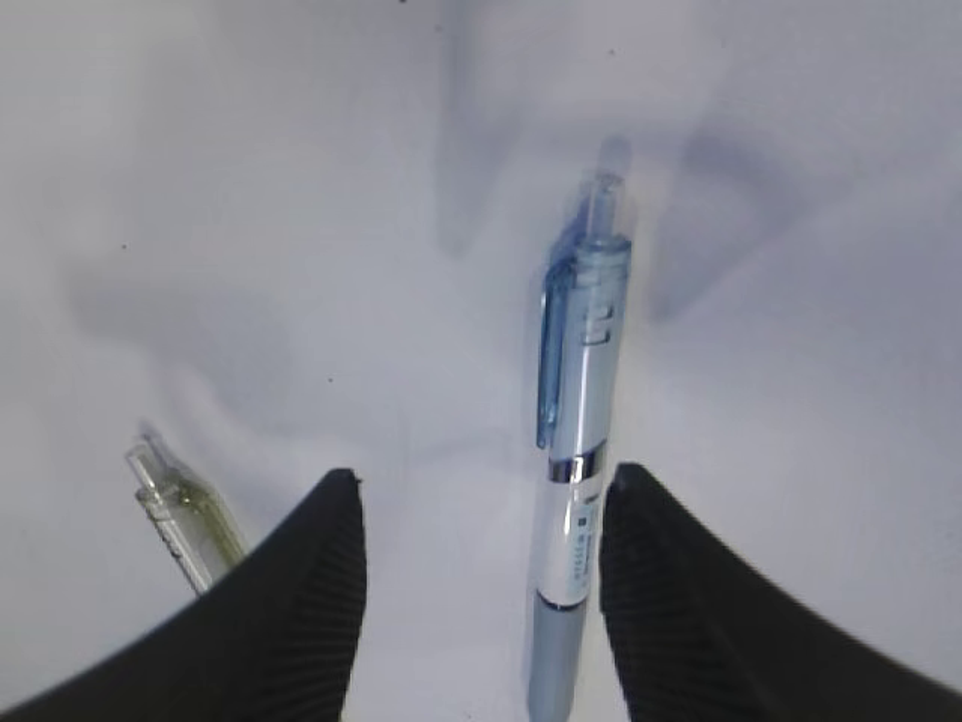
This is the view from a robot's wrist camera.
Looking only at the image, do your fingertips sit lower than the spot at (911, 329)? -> Yes.
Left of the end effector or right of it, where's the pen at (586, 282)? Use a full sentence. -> Aligning the TCP with the pen at (586, 282) requires a shift to the right.
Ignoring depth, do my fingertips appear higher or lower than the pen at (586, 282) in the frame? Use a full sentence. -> In the frame, the fingertips appear lower than the pen at (586, 282).
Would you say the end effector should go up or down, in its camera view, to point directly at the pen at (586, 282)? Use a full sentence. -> In image space, the end effector points at the pen at (586, 282) after moving up.
